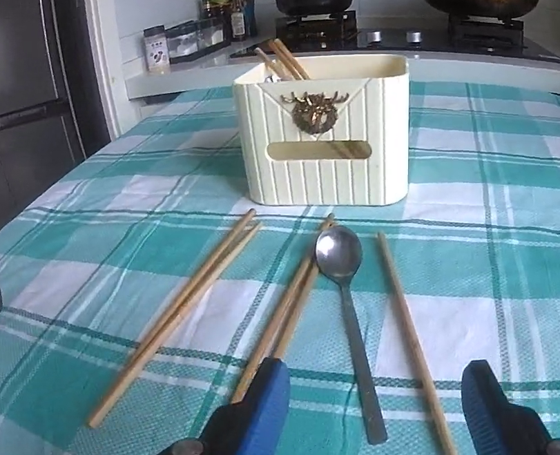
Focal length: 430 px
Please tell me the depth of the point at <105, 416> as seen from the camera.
about 23.6 centimetres
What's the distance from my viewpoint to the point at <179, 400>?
about 24.0 centimetres
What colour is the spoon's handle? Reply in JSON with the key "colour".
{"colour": "silver"}
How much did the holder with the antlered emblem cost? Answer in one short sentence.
The photo doesn't show what the holder cost, so I can't tell.
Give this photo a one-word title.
Utensils
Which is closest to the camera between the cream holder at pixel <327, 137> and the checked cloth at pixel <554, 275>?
the checked cloth
